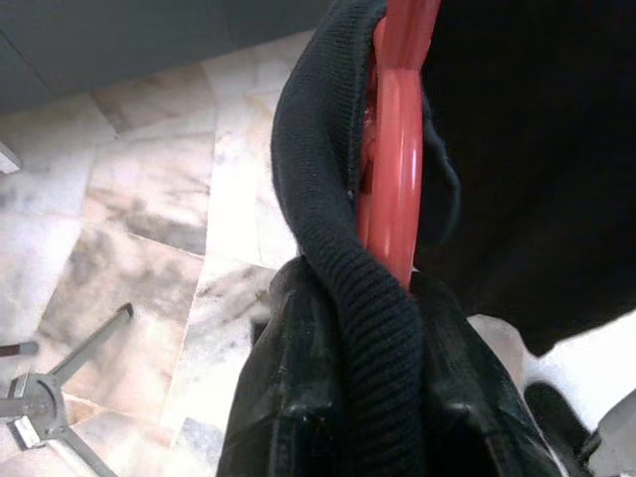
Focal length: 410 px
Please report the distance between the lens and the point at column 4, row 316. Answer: The depth is 82.7 centimetres.
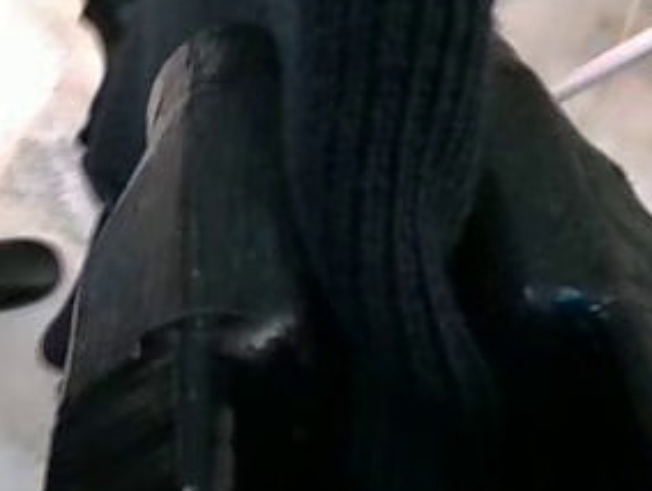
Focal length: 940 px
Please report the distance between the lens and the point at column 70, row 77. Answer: The depth is 96.2 centimetres.
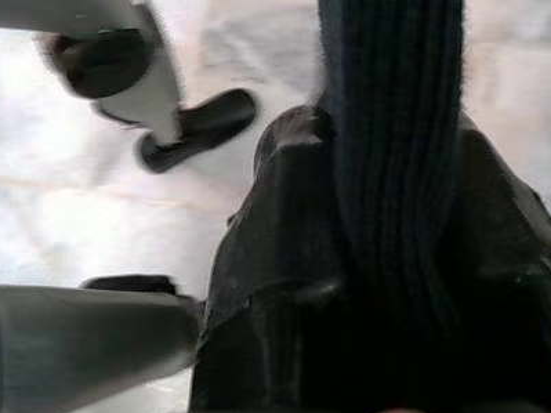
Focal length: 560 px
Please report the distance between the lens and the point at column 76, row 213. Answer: The depth is 84.5 centimetres.
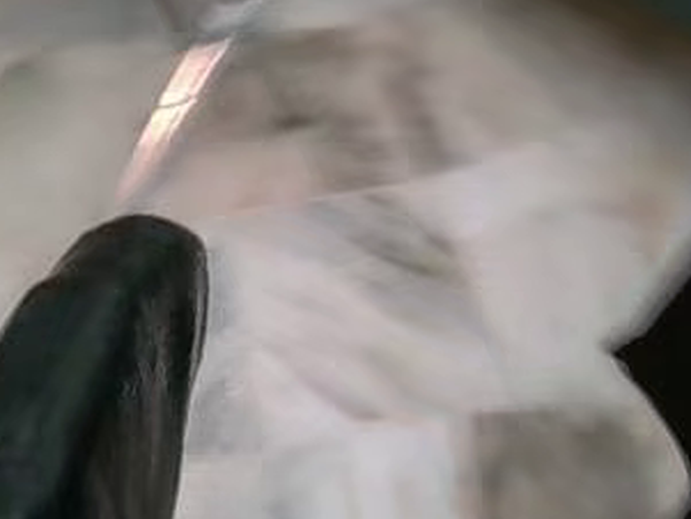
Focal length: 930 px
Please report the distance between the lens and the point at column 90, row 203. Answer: The depth is 103.0 centimetres.
